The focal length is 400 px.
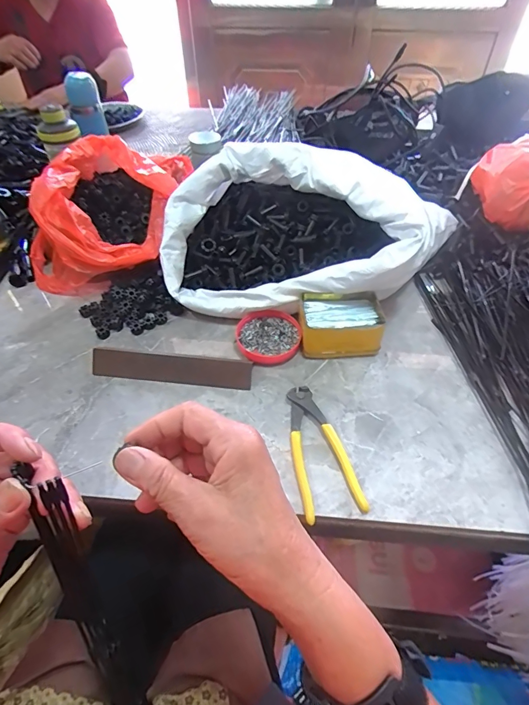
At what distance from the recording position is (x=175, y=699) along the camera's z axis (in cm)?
44.6

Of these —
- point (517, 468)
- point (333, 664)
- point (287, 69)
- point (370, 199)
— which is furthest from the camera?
point (287, 69)

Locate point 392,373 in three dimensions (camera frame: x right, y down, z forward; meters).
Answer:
(0.174, 0.029, 0.543)

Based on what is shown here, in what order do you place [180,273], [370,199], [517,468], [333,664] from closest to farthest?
[333,664] → [517,468] → [370,199] → [180,273]

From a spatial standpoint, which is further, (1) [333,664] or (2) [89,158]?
(2) [89,158]

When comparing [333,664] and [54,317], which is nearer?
[333,664]

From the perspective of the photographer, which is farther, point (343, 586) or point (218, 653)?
point (218, 653)

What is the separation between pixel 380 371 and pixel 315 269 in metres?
0.170

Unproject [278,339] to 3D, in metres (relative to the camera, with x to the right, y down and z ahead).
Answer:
(0.020, -0.019, 0.580)

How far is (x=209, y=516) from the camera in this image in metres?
0.217

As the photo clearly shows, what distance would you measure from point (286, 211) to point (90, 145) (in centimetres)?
39.4

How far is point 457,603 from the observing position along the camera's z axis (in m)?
1.025

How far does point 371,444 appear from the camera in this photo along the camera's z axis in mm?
473

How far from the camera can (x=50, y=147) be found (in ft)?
2.434

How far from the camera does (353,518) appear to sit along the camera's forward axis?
41.5cm

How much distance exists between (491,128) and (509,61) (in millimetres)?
1284

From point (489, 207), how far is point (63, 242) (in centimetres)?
68.0

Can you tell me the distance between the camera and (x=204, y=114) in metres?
1.172

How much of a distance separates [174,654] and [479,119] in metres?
1.053

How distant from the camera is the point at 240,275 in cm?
61.5

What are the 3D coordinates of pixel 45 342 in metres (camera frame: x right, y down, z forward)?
(-0.327, -0.015, 0.596)

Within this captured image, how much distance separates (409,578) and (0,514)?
1116mm

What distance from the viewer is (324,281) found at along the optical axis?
554 mm
